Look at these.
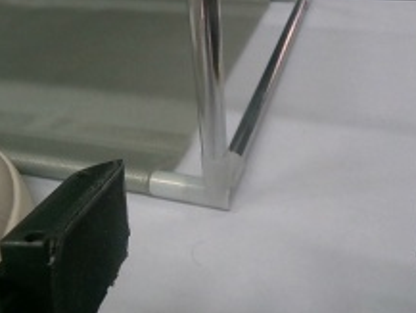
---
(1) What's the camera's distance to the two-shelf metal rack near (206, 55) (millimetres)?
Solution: approx. 135 mm
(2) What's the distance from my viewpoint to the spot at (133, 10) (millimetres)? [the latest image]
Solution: approx. 377 mm
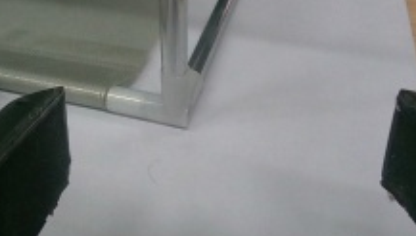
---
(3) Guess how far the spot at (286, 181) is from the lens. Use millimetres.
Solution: approx. 156 mm
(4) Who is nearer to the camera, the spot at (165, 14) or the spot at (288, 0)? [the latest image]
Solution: the spot at (165, 14)
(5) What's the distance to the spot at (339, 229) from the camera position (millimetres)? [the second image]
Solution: approx. 143 mm
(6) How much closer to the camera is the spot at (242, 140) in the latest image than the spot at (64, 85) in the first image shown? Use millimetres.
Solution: 102 mm
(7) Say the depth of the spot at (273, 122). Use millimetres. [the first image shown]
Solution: approx. 226 mm
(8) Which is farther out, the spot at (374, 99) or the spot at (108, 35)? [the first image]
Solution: the spot at (108, 35)
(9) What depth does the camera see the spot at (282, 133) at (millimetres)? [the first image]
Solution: approx. 216 mm
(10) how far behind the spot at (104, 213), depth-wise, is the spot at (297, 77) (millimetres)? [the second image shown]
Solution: approx. 57 mm
